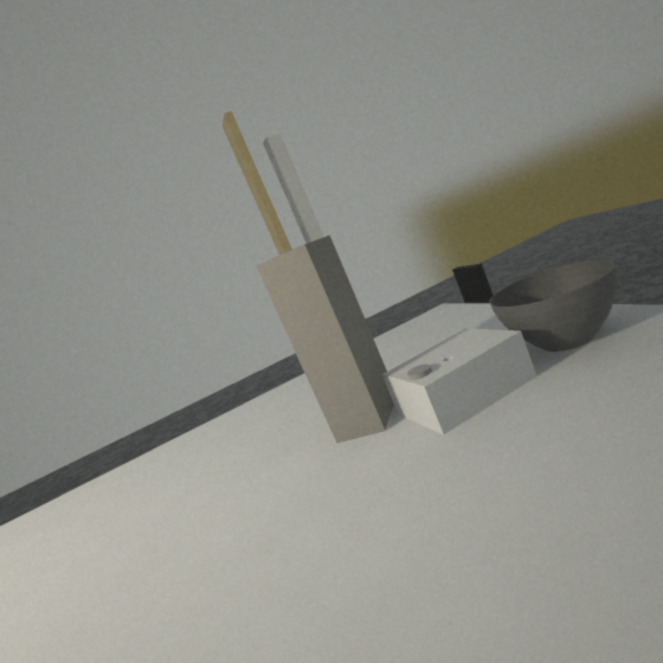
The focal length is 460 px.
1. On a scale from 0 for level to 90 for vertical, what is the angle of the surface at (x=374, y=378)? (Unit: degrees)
90
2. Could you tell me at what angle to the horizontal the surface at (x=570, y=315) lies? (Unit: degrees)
71
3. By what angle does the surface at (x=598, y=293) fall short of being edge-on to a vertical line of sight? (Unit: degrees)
11
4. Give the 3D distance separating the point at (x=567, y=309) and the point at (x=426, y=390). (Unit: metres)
0.19
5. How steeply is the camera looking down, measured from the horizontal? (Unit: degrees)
10
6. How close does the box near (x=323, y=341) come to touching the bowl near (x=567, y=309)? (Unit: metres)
0.16
